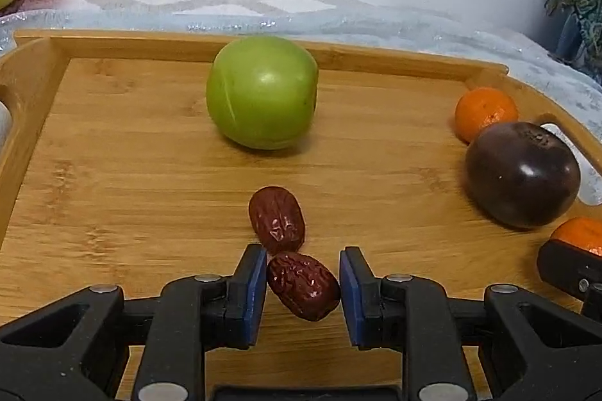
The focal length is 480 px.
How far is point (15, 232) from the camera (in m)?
0.18
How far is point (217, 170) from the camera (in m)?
0.24
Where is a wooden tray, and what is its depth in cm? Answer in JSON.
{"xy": [114, 178], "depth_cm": 21.9}
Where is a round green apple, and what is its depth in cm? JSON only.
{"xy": [260, 88], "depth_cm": 22.3}
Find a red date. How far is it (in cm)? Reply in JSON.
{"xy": [306, 287], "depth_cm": 14.5}
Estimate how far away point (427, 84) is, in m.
0.36
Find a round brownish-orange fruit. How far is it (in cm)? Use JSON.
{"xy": [584, 233], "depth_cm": 18.9}
